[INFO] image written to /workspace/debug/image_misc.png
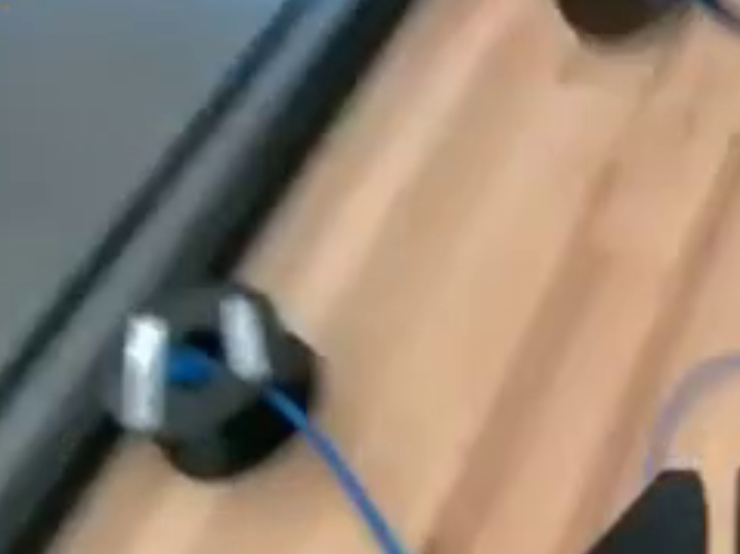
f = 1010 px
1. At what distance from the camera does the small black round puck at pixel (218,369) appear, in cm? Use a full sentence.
The image puts the small black round puck at pixel (218,369) at a depth of 37.7 cm.
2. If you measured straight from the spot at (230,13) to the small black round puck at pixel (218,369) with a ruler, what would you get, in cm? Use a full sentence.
The estimated distance from the small black round puck at pixel (218,369) to the spot at (230,13) is 191.4 cm.
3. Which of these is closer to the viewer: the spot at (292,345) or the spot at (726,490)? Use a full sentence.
The nearer to the camera, of the spot at (292,345) and the spot at (726,490), is the spot at (726,490).
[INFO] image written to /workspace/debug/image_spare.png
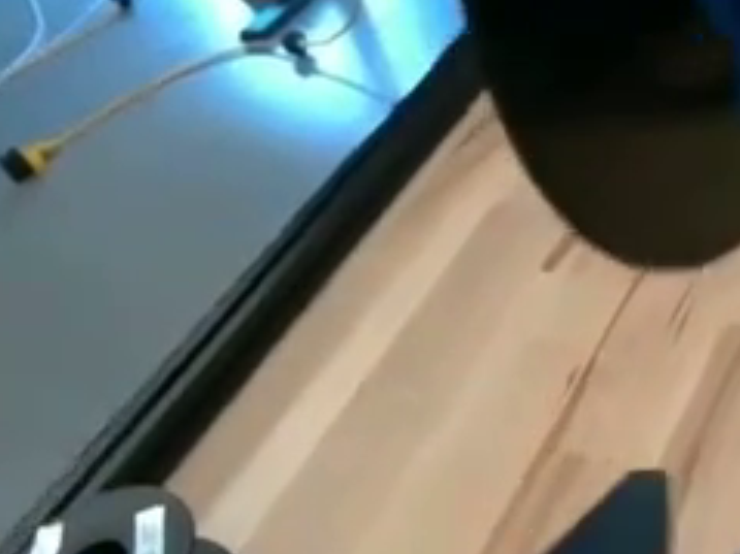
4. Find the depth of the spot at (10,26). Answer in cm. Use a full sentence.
The spot at (10,26) lies at roughly 355.7 cm from the camera.
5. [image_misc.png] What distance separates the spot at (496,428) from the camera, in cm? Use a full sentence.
In camera coordinates, the spot at (496,428) has a depth of 35.0 cm.
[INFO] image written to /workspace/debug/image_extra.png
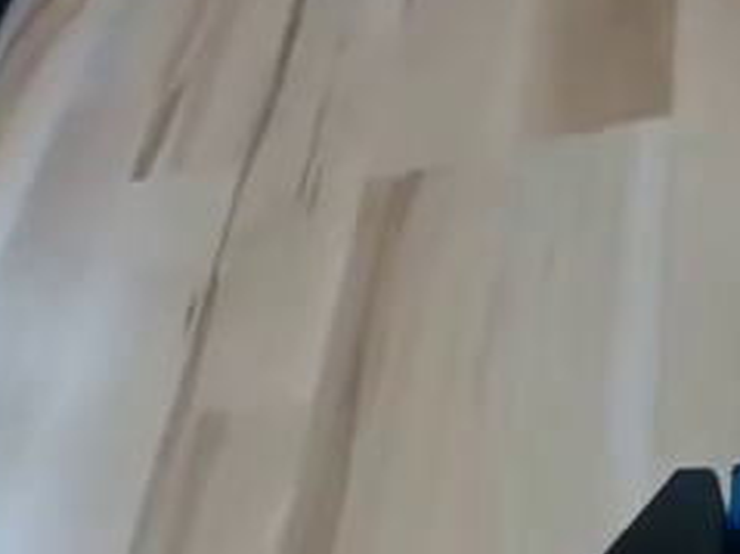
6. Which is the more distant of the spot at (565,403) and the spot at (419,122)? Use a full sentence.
Out of the spot at (565,403) and the spot at (419,122), the one further from the camera is the spot at (419,122).
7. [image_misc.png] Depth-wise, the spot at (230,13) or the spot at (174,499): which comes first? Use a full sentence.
Checking the spot at (230,13) against the spot at (174,499), the one with less depth is the spot at (174,499).
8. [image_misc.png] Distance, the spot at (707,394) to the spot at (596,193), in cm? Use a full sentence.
Measured point to point, the spot at (707,394) and the spot at (596,193) are 10.8 cm apart.
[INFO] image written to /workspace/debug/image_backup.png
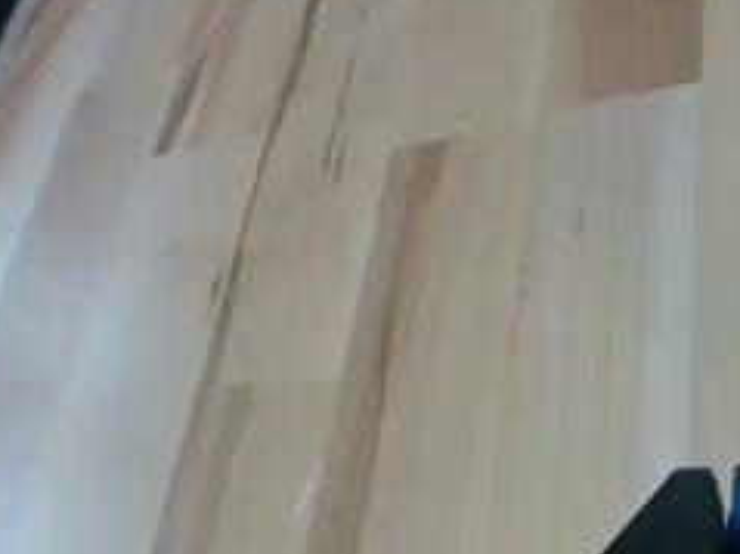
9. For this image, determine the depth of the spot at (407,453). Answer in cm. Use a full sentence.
The spot at (407,453) lies at roughly 23.0 cm from the camera.
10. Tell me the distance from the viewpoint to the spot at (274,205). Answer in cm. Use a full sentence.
By my estimate, the spot at (274,205) is 29.7 cm from the camera.
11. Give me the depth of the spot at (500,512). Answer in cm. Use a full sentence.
The estimated depth of the spot at (500,512) from the camera is 20.9 cm.
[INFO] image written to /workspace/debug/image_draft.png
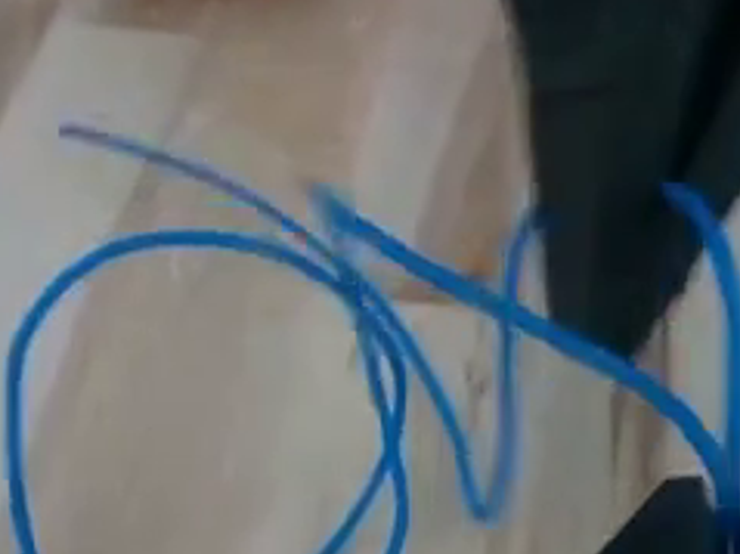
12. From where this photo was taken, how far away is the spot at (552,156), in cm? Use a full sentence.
The spot at (552,156) has a depth from the camera of 13.7 cm.
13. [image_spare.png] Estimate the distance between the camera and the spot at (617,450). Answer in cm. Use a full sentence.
The depth at the spot at (617,450) is 32.3 cm.
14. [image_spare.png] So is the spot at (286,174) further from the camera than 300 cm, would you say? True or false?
False.
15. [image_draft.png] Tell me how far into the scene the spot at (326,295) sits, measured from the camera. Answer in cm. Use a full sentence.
The estimated depth of the spot at (326,295) from the camera is 23.8 cm.
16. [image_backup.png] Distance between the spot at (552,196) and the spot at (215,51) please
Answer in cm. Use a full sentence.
The distance of the spot at (552,196) from the spot at (215,51) is about 14.9 cm.
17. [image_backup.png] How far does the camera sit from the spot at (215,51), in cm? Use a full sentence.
Looking through the camera, the spot at (215,51) is about 35.2 cm away.
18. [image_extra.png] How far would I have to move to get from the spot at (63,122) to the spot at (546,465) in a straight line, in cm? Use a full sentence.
The direct distance between the spot at (63,122) and the spot at (546,465) works out to 23.5 cm.
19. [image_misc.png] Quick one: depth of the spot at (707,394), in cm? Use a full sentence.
The spot at (707,394) is at a depth of 32.4 cm.
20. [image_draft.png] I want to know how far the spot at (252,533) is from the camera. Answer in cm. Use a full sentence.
The spot at (252,533) is at a depth of 20.5 cm.
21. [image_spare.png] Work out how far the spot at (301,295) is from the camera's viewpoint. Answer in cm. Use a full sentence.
The camera sees the spot at (301,295) at a depth of 44.9 cm.
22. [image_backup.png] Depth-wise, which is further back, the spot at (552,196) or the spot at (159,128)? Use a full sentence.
From the camera's viewpoint, the farther of the spot at (552,196) and the spot at (159,128) is the spot at (159,128).
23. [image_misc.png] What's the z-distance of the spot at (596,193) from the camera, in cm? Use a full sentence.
Looking through the camera, the spot at (596,193) is about 39.9 cm away.
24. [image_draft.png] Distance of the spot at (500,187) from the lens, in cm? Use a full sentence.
The distance from the camera to the spot at (500,187) comes out to 25.6 cm.
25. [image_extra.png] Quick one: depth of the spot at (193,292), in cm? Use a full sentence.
The depth at the spot at (193,292) is 29.8 cm.
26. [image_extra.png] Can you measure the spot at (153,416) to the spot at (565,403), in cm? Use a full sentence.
The spot at (153,416) and the spot at (565,403) sit about 11.6 cm from each other.
